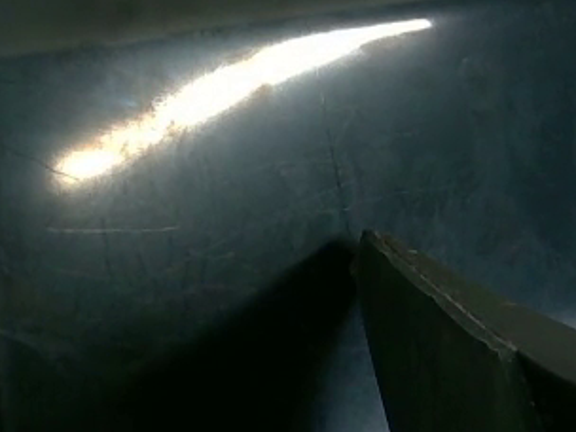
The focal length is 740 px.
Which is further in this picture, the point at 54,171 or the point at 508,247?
the point at 508,247

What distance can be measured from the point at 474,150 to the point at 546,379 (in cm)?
8.6

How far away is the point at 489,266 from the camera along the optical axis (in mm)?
166

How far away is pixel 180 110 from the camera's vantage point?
13.6cm

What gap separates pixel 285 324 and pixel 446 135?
5.3 centimetres

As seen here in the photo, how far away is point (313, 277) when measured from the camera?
14.8cm

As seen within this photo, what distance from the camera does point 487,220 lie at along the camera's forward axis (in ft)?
0.54

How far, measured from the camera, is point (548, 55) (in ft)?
0.57

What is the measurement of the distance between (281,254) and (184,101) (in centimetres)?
3.5

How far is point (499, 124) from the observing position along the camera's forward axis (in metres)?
0.17

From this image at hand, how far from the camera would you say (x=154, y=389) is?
5.29 inches

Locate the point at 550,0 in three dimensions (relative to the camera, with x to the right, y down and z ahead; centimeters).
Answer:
(5.8, -4.8, 17.3)

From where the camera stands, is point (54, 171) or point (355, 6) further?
point (355, 6)

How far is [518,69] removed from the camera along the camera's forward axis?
0.17m

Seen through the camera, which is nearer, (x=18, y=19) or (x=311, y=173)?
(x=18, y=19)

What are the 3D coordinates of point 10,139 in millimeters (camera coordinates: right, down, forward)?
(-48, -13, 123)

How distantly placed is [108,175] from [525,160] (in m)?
0.09

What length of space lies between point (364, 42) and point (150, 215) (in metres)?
0.06

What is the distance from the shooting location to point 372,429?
0.506ft

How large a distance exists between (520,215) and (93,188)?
93mm

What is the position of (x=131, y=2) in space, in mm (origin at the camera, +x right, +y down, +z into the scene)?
(-29, -40, 134)
